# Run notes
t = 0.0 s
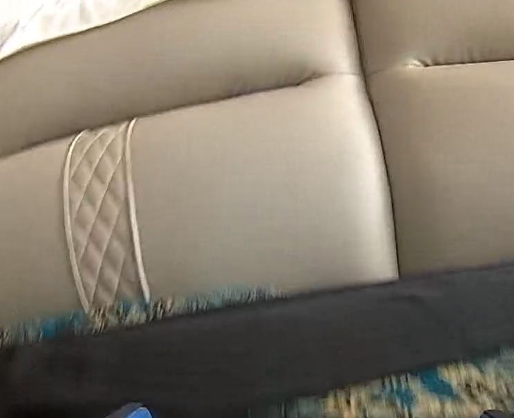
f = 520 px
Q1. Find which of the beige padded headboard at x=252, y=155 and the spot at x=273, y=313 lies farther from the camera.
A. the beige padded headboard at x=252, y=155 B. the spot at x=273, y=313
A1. A

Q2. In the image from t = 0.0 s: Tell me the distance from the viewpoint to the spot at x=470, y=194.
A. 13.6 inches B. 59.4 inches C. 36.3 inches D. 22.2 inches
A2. D

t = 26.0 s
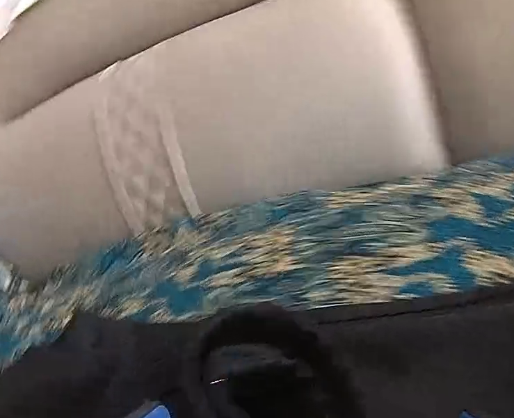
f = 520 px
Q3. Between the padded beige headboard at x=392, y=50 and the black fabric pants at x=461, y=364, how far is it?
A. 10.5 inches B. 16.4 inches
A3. B

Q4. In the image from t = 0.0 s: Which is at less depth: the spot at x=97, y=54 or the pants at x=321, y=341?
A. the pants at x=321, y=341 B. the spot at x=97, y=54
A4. A

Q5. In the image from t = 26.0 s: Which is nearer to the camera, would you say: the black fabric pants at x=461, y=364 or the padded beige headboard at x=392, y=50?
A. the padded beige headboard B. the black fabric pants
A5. B

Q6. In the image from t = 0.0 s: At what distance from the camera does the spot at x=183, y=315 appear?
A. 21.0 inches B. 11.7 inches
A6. A

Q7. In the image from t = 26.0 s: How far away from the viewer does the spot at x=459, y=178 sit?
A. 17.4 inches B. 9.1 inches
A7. A

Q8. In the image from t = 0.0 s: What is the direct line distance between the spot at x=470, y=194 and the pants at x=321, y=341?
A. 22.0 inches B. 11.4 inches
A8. B

